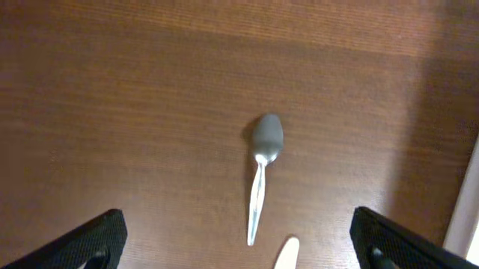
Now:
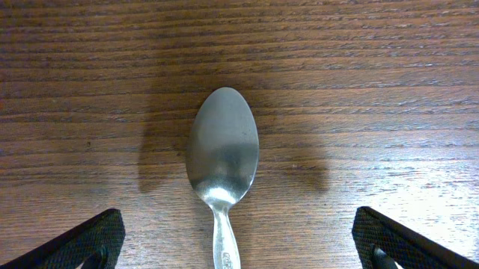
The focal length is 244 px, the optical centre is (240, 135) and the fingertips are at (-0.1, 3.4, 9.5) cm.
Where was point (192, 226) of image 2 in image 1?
[241, 176]
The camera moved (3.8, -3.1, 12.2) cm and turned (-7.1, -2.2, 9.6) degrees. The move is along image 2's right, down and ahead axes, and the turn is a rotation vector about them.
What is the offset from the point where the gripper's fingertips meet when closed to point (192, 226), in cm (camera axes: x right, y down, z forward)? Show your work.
Match in image 1: (241, 176)
Lens distortion: small
Corrected for the turn = (241, 176) rotated by (7.1, 2.2, -9.6) degrees = (255, 144)
Disparity in y = 144 − 226 = -82 px
Pixels from centre = 144 − 135 = 9 px
Depth = (focal length × move down − pixels from centre × move ahead) ÷ disparity = (244 × (-3.1) − 9 × 12.2) ÷ (-82) = (-756.4 − 109.8) ÷ (-82) = -866.2 ÷ (-82) = 10.6 cm
Right of the camera = (x − centre x) × depth ÷ focal length = (192 − 240) × 10.6 ÷ 244 = -2.1 cm
Down from the camera = (y − centre y) × depth ÷ focal length = (226 − 135) × 10.6 ÷ 244 = 4.0 cm
From the fingertips = (right, down, depth) − fingertips = (-2.1, 4.0, 10.6) − (-0.1, 3.4, 9.5) = (-2.0, 0.6, 1.1) cm
Would the fingertips close on that exact spot? maybe
